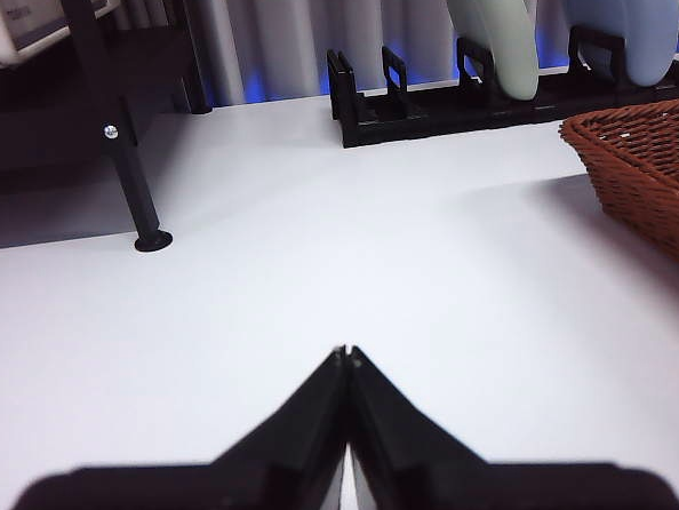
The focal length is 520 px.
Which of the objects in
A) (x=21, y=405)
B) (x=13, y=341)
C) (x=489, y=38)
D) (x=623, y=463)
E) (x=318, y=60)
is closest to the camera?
(x=623, y=463)

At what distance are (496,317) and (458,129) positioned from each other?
1.063 ft

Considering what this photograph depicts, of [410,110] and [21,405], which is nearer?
[21,405]

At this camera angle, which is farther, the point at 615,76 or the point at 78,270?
the point at 615,76

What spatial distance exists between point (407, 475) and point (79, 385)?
0.901 ft

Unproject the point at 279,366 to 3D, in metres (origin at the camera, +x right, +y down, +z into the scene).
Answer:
(-0.033, 0.062, 0.288)

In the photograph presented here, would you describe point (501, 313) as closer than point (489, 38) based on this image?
Yes

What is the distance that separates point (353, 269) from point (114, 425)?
0.176 metres

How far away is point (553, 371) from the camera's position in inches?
10.55

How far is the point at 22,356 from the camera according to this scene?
315 mm

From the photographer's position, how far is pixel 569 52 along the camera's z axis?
664 millimetres

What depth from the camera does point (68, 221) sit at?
47.0cm

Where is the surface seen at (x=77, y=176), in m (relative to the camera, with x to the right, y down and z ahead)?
(-0.278, -0.083, 0.559)

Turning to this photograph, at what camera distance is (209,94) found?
752 millimetres

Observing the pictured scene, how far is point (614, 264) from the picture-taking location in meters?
0.342

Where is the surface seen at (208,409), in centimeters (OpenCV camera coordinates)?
(-6.7, 7.9, 26.6)

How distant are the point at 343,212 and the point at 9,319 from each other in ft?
0.829

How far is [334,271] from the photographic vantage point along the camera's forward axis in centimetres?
36.4

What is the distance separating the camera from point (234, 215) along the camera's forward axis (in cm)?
45.1

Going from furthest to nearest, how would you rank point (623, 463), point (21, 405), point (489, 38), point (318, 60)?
point (318, 60) → point (489, 38) → point (21, 405) → point (623, 463)

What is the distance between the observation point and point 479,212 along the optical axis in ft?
1.377

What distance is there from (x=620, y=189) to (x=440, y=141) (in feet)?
0.792

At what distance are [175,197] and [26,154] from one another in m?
0.155
